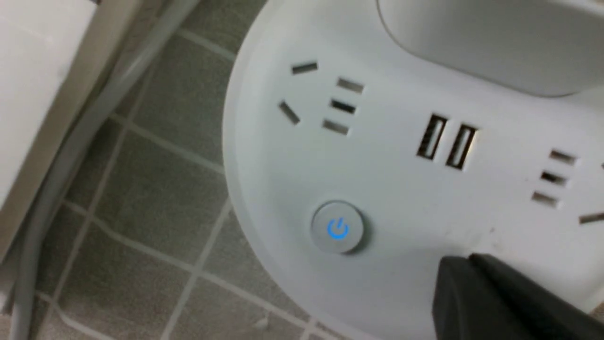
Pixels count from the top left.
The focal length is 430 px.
The plain round button at (336, 228) — how wide is it in reality?
1.5 centimeters

Along the viewing direction, how far away is the plain round button at (336, 228)?
12.5 centimeters

